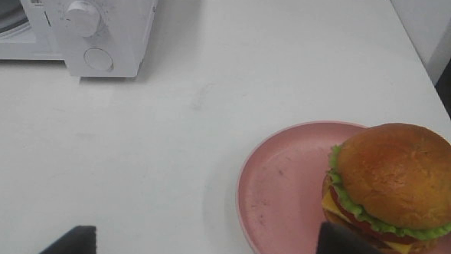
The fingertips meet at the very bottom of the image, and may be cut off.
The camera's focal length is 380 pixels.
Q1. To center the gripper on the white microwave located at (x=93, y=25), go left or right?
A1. Left

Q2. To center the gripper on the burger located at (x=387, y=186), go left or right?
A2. Right

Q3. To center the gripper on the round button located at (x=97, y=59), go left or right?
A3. Left

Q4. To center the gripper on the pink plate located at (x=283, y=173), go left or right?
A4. Right

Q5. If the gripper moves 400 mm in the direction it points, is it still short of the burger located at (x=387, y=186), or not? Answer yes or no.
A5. No

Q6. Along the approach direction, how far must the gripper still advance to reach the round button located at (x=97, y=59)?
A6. Roughly 0.409 m

